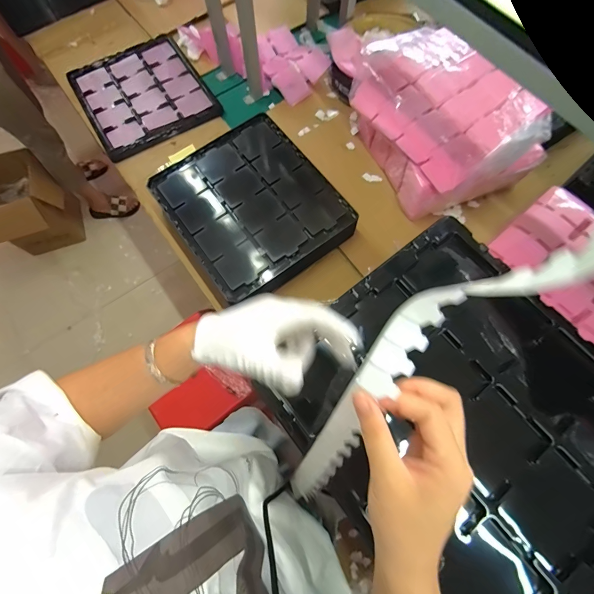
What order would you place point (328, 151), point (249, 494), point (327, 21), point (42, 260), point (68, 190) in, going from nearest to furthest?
point (249, 494) < point (328, 151) < point (327, 21) < point (68, 190) < point (42, 260)

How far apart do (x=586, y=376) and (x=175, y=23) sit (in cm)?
151.1

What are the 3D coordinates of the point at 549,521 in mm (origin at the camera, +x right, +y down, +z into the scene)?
(281, 249, 359)

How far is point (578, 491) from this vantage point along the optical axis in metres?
0.359

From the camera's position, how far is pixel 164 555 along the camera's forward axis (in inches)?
8.66

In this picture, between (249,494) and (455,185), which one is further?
(455,185)

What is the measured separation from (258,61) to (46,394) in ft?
3.404

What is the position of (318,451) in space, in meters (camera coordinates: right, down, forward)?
(0.021, 0.149, 0.312)

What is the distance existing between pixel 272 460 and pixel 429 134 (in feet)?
2.348

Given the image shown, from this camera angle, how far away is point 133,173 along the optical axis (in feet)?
2.932

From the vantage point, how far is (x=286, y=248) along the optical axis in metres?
0.706

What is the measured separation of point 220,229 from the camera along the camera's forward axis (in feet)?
2.392

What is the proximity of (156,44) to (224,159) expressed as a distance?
2.196 ft

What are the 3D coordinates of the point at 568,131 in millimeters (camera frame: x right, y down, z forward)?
(719, -438, 858)

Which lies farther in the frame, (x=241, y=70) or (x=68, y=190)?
(x=68, y=190)

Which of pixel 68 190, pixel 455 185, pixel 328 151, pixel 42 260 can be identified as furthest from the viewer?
pixel 42 260

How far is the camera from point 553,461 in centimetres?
38.6

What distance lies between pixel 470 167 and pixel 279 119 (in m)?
0.567

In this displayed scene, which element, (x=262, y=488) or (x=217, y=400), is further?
(x=217, y=400)

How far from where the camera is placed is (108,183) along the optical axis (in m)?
1.865

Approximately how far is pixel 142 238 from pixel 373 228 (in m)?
1.416

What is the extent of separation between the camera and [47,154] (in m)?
1.415

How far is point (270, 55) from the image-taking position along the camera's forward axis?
1064mm
